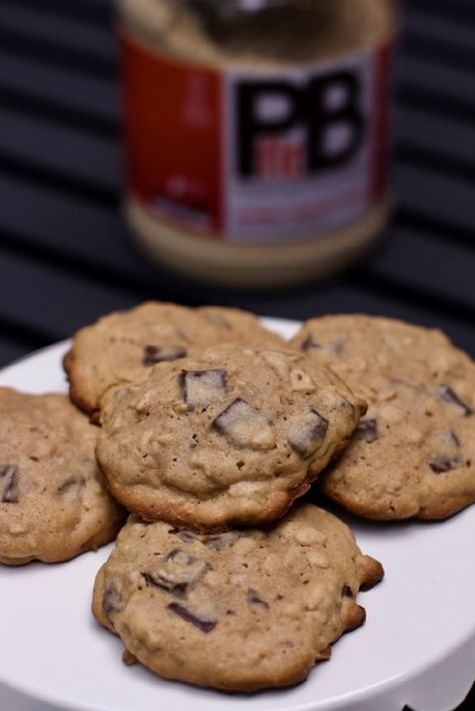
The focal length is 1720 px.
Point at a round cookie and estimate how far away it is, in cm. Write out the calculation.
Position in the image: (234, 599)
Edge pixels: (92, 609), (379, 579)
Size in pixels = sqrt((379 - 92)**2 + (609 - 579)**2) = 289 px
True size ~ 6.9 cm
Distance = focal length * true size / size in pixels = 1720 * 6.9 / 289 = 41.1 cm
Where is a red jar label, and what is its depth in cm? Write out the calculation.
Position in the image: (257, 144)
Edge pixels: (126, 138), (385, 148)
Size in pixels = sqrt((385 - 126)**2 + (148 - 138)**2) = 259 px
True size ~ 10.0 cm
Distance = focal length * true size / size in pixels = 1720 * 10.0 / 259 = 66.4 cm
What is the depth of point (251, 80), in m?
0.64
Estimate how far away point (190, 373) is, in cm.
44.4
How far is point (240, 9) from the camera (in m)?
0.63
